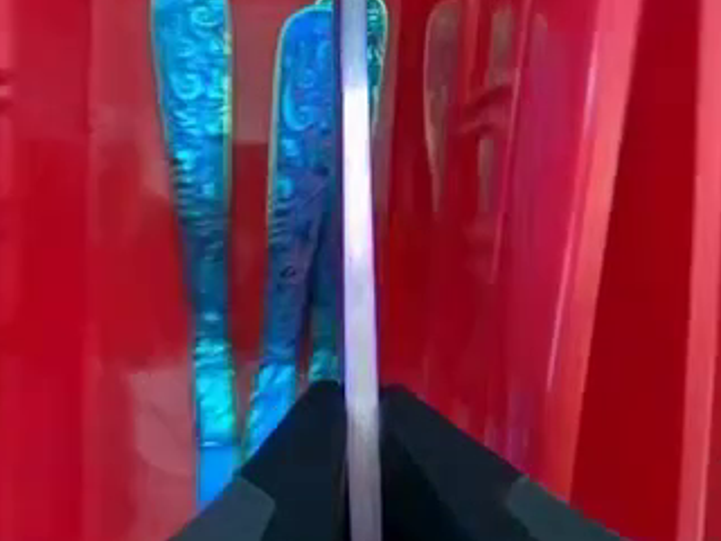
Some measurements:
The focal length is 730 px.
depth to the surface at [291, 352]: 187 mm
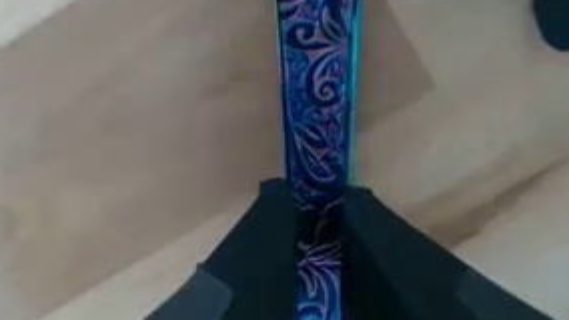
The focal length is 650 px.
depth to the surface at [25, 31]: 109 mm
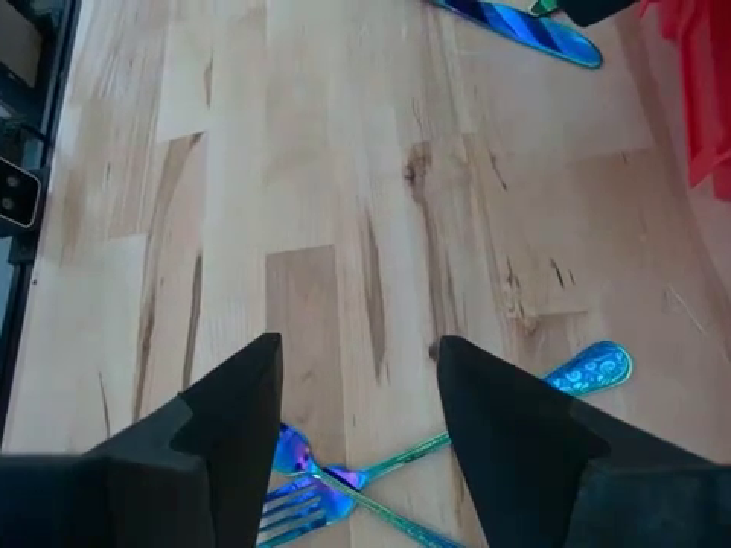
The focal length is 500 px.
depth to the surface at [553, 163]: 277 mm
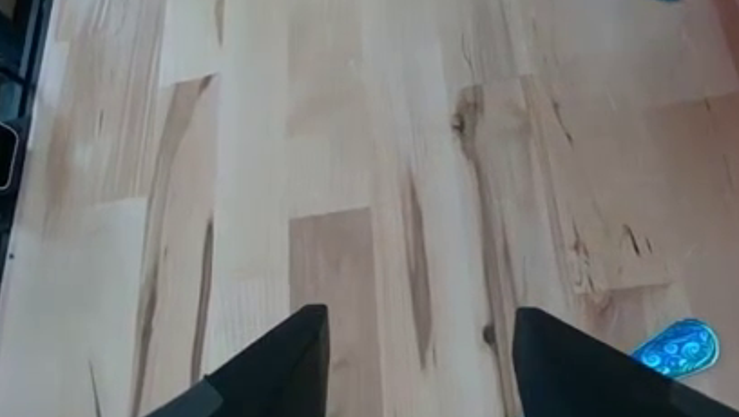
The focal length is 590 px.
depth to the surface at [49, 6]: 422 mm
